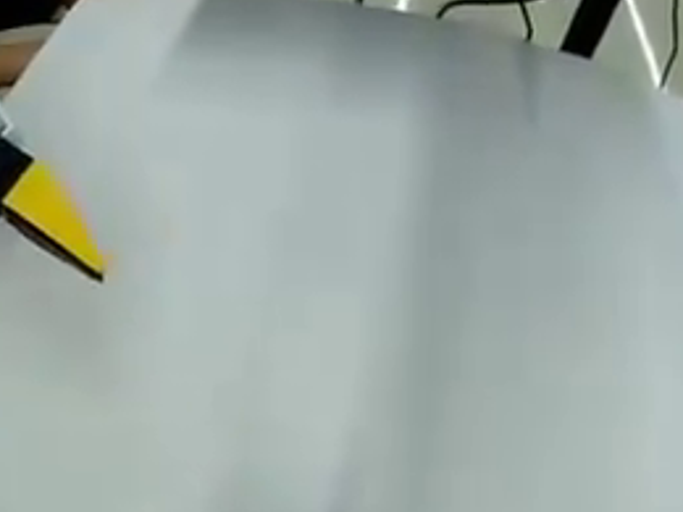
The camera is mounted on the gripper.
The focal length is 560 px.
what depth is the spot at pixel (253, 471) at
Roughly 21.7 cm from the viewpoint.
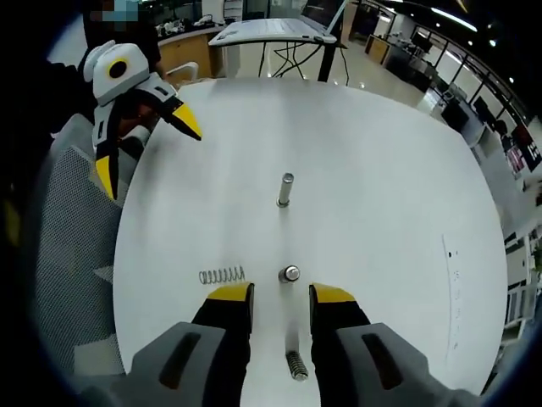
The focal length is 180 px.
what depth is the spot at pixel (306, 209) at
Roughly 23.6 cm from the viewpoint.
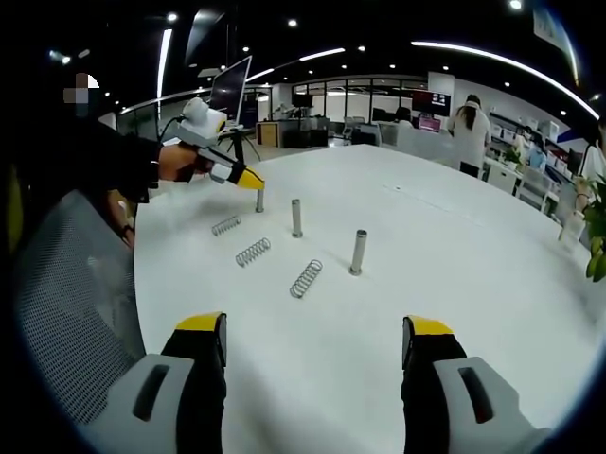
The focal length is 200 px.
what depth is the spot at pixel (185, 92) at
Roughly 400.4 cm from the viewpoint.
